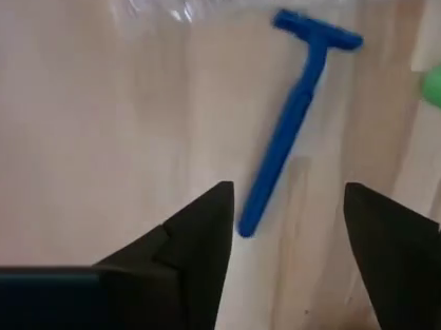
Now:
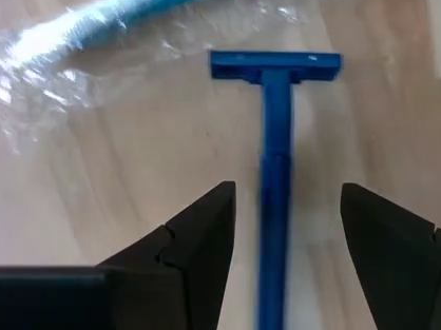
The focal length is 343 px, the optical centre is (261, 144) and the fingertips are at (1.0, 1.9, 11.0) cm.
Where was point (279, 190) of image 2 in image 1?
[297, 117]
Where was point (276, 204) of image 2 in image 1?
[292, 126]
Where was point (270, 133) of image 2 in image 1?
[305, 77]
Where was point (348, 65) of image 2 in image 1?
[361, 45]
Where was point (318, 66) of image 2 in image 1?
[346, 41]
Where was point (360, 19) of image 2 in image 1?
[379, 18]
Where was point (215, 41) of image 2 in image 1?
[285, 1]
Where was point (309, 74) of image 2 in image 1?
[338, 43]
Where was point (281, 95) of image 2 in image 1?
[319, 54]
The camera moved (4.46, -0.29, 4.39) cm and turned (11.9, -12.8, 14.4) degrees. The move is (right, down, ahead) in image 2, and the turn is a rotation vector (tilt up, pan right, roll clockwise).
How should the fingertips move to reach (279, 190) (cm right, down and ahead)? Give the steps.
In image 1: (297, 117)
Lens distortion: small
Without the rotation = (297, 117) rotated by (-11.9, 12.8, -14.4) degrees = (378, 170)
Parallax in x = 378 - 279 = 99 px
Pixels from centre = 378 - 261 = 117 px
Depth = (focal length · move right - pixels from centre · move ahead) / parallax = (343 · 4.46 - 117 · 4.39) / 99 = (1529.78 - 513.63) / 99 = 1016.15 / 99 = 10.3 cm
Right of the camera = (x - centre x) · depth / focal length = (279 - 261) · 10.3 / 343 = 0.5 cm
Down from the camera = (y - centre y) · depth / focal length = (190 - 144) · 10.3 / 343 = 1.4 cm
From the fingertips = (right, down, depth) - fingertips = (0.5, 1.4, 10.3) - (1.0, 1.9, 11.0) = (-0.5, -0.5, -0.7) cm
Between the fingers? yes
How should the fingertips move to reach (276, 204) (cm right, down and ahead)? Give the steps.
In image 1: (292, 126)
Lens distortion: small
Without the rotation = (292, 126) rotated by (-11.9, 12.8, -14.4) degrees = (376, 180)
Parallax in x = 376 - 276 = 100 px
Pixels from centre = 376 - 261 = 115 px
Depth = (focal length · move right - pixels from centre · move ahead) / parallax = (343 · 4.46 - 115 · 4.39) / 100 = (1529.78 - 504.85) / 100 = 1024.93 / 100 = 10.2 cm
Right of the camera = (x - centre x) · depth / focal length = (276 - 261) · 10.2 / 343 = 0.4 cm
Down from the camera = (y - centre y) · depth / focal length = (204 - 144) · 10.2 / 343 = 1.8 cm
From the fingertips = (right, down, depth) - fingertips = (0.4, 1.8, 10.2) - (1.0, 1.9, 11.0) = (-0.6, -0.1, -0.8) cm
Between the fingers? yes
